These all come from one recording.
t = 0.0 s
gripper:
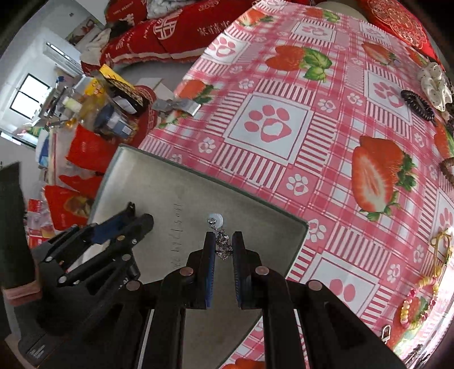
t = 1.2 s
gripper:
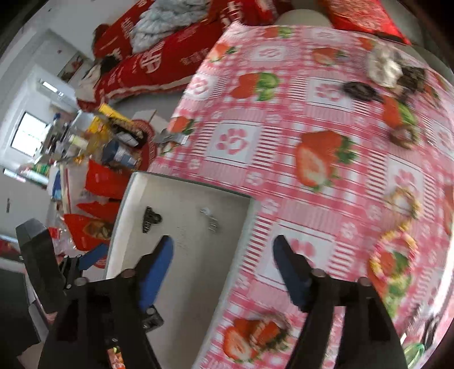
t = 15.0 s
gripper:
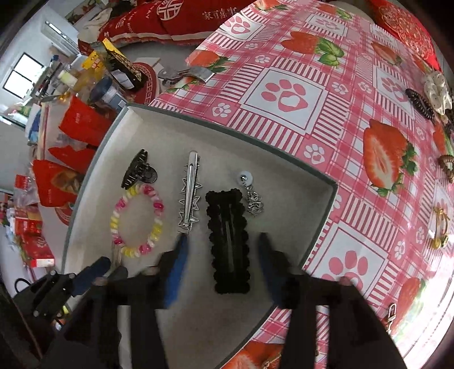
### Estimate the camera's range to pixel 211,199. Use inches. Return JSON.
{"value_in": 5.1}

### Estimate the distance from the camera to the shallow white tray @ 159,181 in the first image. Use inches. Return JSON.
{"value_in": 7.0}

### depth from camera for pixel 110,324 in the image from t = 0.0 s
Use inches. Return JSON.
{"value_in": 1.7}

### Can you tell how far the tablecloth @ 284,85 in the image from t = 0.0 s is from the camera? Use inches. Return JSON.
{"value_in": 6.3}

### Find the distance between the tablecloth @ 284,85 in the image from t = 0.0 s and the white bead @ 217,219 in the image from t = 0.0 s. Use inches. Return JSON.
{"value_in": 6.4}

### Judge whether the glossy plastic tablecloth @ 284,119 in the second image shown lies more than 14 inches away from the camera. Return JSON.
{"value": false}

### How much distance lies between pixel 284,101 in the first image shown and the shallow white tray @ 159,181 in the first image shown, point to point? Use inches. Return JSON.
{"value_in": 6.2}

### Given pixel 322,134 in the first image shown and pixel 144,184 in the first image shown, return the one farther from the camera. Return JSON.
{"value": "pixel 144,184 in the first image shown"}

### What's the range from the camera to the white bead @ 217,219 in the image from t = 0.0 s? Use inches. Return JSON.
{"value_in": 5.3}

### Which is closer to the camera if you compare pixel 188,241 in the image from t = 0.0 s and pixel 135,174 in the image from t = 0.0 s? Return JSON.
{"value": "pixel 188,241 in the image from t = 0.0 s"}

